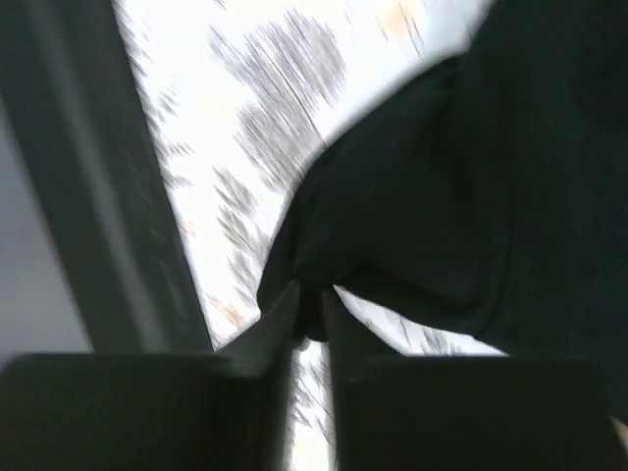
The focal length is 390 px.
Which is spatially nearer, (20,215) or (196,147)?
(196,147)

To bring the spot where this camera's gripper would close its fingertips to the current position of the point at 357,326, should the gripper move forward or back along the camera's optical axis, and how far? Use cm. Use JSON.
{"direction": "back", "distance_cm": 5.1}

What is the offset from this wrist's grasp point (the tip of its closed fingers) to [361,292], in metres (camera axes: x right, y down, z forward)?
(0.024, 0.007, 0.038)

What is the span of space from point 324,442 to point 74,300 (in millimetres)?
219

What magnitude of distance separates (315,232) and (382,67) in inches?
3.14

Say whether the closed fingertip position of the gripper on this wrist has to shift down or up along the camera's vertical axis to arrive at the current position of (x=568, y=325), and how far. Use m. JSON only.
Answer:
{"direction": "down", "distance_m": 0.019}

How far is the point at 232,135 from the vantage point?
20.9 cm

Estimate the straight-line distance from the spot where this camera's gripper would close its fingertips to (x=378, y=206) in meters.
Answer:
0.050

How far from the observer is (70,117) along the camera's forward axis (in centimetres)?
24.6

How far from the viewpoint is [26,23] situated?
237 millimetres

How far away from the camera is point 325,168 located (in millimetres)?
180

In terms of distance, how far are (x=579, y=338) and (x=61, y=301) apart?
0.351 meters

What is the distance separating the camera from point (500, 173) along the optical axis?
0.535 ft

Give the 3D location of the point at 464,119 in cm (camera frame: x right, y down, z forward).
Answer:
(6.2, -5.0, 15.9)

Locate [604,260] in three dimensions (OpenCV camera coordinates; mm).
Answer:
(122, 9, 161)

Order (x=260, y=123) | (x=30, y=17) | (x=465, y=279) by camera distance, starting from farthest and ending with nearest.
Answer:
(x=30, y=17)
(x=260, y=123)
(x=465, y=279)

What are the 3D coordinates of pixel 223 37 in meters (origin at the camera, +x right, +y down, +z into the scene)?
(-0.046, -0.103, 0.195)

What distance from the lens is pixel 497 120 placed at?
156 millimetres

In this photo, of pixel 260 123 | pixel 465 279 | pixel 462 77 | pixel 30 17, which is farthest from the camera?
pixel 30 17

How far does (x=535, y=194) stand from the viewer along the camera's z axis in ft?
0.532

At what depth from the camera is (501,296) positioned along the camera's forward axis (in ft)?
0.583

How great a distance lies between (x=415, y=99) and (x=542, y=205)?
0.231 feet

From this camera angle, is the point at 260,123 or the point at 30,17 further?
the point at 30,17

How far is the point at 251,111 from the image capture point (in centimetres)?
20.1

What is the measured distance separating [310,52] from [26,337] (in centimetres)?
35.0

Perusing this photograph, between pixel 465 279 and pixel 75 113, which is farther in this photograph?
pixel 75 113

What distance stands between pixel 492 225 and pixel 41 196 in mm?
301
